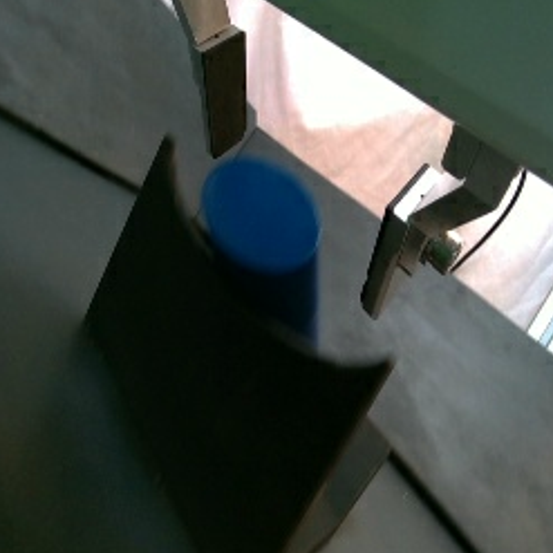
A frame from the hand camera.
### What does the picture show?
A robot gripper hovers near a blue rounded peg standing behind a dark piece with a curved top edge, on a grey surface.

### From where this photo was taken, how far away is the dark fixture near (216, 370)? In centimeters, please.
12.0cm

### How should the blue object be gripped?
Gently, by its opposite sides.

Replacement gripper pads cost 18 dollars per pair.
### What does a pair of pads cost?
18 dollars

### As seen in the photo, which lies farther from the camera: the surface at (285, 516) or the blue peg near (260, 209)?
the blue peg near (260, 209)

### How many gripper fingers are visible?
Two gripper fingers are visible.

